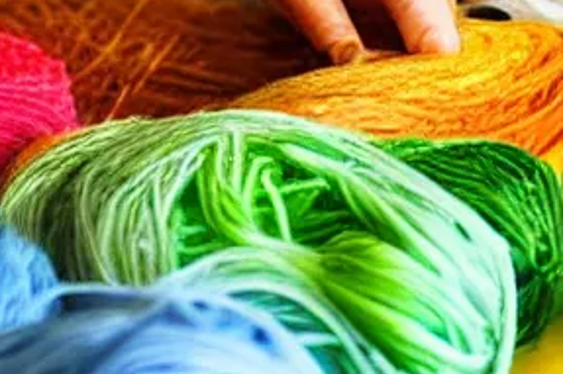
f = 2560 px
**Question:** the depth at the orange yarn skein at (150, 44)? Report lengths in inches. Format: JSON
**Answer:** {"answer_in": 47.0}

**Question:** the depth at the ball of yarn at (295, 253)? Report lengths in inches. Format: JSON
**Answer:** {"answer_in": 35.4}

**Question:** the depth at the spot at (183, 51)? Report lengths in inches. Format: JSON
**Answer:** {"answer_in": 46.7}

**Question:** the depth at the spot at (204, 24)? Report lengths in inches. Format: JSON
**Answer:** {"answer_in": 48.1}

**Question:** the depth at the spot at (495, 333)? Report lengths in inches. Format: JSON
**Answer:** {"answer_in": 35.1}

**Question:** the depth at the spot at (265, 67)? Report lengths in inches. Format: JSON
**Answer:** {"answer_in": 46.1}

